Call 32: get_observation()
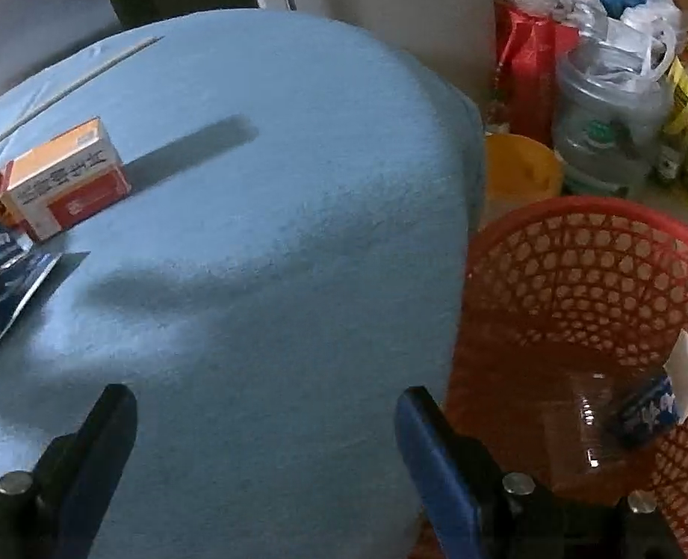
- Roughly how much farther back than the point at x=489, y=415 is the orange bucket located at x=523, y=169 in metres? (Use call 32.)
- 0.548 metres
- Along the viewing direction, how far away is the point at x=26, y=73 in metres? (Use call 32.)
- 0.632 metres
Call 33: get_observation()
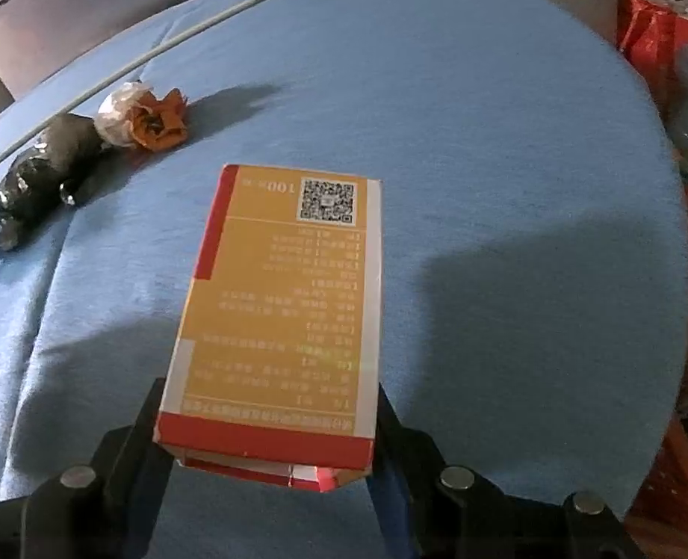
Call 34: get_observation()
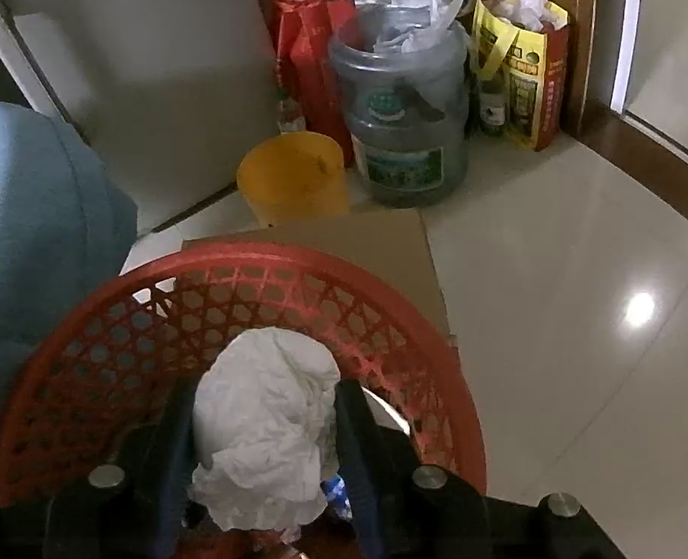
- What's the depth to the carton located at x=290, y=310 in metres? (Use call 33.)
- 0.105 metres
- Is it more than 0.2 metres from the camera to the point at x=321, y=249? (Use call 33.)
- no
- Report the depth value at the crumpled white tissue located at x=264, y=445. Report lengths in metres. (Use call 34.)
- 0.096 metres
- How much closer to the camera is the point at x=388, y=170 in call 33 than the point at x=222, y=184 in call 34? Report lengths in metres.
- 0.836 metres
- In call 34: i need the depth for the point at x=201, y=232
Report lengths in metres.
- 1.018 metres
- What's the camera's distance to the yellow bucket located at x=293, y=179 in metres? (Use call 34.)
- 0.864 metres
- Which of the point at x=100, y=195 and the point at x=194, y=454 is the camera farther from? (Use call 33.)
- the point at x=100, y=195
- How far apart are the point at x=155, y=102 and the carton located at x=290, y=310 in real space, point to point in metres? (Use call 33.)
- 0.264 metres
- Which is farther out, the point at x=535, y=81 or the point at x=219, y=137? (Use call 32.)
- the point at x=535, y=81
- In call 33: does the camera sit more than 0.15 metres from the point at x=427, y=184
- yes
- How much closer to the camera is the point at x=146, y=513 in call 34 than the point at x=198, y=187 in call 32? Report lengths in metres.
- 0.205 metres
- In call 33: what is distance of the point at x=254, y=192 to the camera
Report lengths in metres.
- 0.123 metres
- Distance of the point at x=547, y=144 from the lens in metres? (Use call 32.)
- 0.968 metres
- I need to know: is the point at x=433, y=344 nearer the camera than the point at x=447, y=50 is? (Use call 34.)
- yes
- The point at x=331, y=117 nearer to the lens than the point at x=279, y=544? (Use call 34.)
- no
